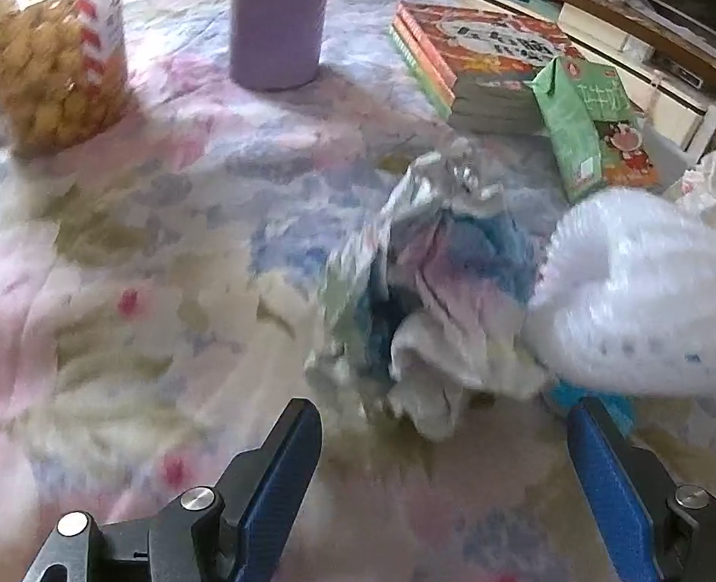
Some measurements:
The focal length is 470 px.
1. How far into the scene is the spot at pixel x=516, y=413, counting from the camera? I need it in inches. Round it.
6 in.
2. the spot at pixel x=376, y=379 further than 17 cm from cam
Nope.
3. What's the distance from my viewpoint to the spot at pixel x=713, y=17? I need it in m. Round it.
0.89 m.
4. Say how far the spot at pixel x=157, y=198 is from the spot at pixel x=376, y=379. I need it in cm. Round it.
14 cm.
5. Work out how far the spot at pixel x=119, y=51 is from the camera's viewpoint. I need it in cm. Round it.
22 cm.
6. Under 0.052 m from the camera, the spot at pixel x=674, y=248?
Nope.
